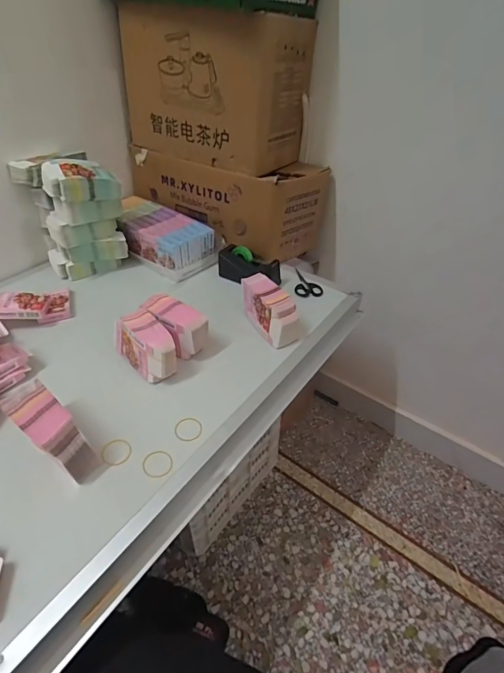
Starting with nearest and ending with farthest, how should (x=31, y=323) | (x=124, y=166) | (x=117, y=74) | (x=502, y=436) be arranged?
(x=31, y=323), (x=117, y=74), (x=124, y=166), (x=502, y=436)

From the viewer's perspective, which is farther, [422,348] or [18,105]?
[422,348]

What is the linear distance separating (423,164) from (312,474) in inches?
40.74

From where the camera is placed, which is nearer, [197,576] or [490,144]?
[490,144]

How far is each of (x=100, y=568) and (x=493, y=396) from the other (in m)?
1.18

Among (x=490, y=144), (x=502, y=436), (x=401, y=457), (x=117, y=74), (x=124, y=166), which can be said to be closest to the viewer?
(x=490, y=144)

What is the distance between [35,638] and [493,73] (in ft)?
2.89

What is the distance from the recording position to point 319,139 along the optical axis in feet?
3.54

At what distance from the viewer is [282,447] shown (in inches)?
56.45

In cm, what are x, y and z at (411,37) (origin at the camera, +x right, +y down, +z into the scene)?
(27.1, -50.9, 65.6)

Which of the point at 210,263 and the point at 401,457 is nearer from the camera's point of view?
the point at 210,263

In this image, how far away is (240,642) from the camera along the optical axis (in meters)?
0.97

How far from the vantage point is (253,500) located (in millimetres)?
1257

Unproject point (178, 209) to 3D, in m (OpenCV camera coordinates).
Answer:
(-0.209, -0.362, 1.099)

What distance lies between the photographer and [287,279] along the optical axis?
3.255 ft

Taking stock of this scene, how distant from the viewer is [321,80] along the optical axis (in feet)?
3.27

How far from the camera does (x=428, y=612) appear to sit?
1.05 meters

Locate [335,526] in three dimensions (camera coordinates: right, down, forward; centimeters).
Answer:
(26.4, 59.6, 121.3)

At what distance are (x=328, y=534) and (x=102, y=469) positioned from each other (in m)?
0.87

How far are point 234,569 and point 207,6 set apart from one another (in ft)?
4.45

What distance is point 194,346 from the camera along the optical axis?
72.4 centimetres

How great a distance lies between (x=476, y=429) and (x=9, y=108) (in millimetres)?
1687

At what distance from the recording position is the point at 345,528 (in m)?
1.21
